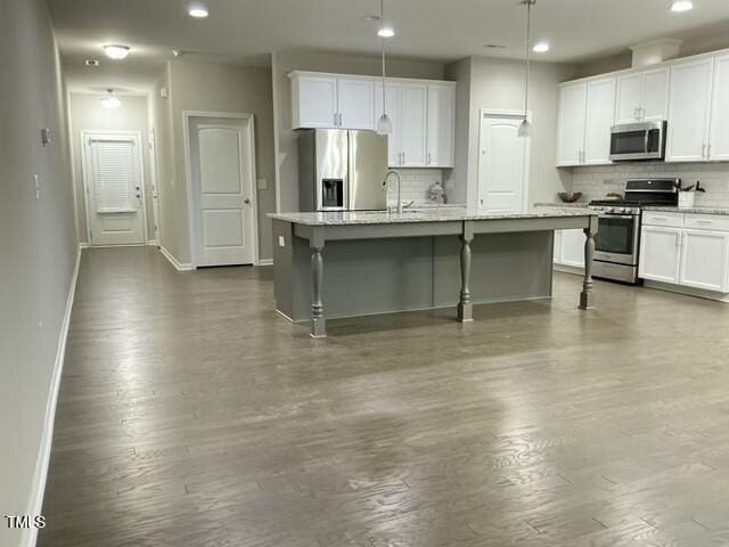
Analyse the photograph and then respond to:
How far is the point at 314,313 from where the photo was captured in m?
4.50

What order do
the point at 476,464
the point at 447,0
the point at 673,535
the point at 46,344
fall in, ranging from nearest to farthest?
the point at 673,535
the point at 476,464
the point at 46,344
the point at 447,0

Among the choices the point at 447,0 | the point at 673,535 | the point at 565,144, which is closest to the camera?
the point at 673,535

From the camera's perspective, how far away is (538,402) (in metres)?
3.12

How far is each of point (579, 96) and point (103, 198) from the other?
8459mm

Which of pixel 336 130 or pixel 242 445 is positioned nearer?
pixel 242 445

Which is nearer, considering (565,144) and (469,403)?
(469,403)

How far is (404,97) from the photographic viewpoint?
7.43 metres

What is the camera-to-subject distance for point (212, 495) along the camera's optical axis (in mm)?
2201

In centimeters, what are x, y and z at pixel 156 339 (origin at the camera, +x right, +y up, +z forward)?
(-157, -50, 441)

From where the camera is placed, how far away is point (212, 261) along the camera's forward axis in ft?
26.9

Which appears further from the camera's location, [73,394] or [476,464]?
[73,394]

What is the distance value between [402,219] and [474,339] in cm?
107

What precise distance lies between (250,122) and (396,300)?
4.13m

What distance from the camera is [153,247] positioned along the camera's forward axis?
10727 millimetres

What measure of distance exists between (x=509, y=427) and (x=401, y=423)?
52 cm

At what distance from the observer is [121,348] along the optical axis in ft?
13.7

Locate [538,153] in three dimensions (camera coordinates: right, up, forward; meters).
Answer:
(2.37, 1.64, 7.96)

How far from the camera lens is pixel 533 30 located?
20.2 ft

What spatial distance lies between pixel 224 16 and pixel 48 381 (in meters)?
3.95

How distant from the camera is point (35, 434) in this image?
226 centimetres

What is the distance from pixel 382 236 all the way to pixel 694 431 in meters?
2.49

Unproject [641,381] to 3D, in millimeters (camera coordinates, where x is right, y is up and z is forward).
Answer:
(1650, -640, 3467)
